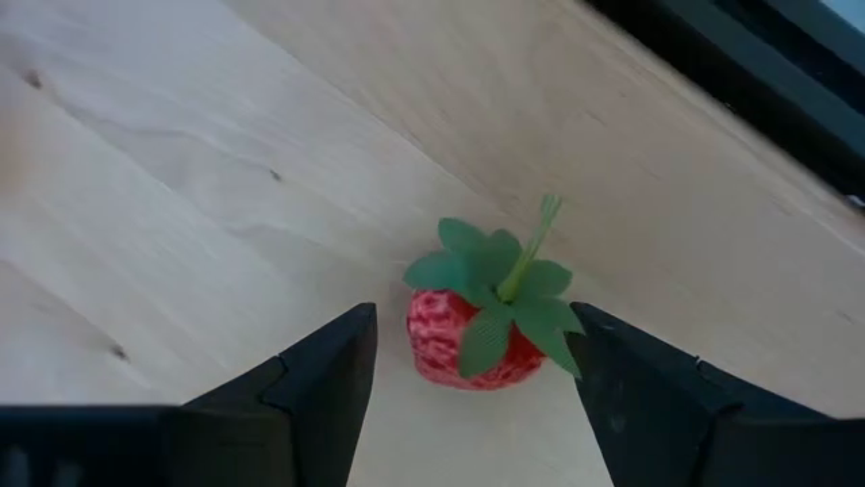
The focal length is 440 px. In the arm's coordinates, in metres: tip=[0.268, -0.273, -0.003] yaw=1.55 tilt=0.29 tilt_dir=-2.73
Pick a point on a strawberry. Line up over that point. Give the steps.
Strawberry: pixel (472, 332)
Spot straight below the gripper: (477, 324)
Offset right in the picture ≈ 0.000 m
Offset up in the picture ≈ 0.002 m
Picture right, in the arm's axes = (cos(yaw), sin(yaw)) = (cos(1.55), sin(1.55)) = (0.021, 1.000)
Picture up, in the arm's axes = (-sin(yaw), cos(yaw)) = (-1.000, 0.021)
Move = offset right × picture right + offset up × picture up = 0.000 × (0.021, 1.000) + 0.002 × (-1.000, 0.021) = (-0.002, 0.000) m
Goal = tip + move = (0.268, -0.273) + (-0.002, 0.000) = (0.266, -0.273) m
Distance to move = √((-0.002)² + 0.000²) = 0.002 m
Already lined up (within 0.02 m)? 0.002 < 0.02, so yes
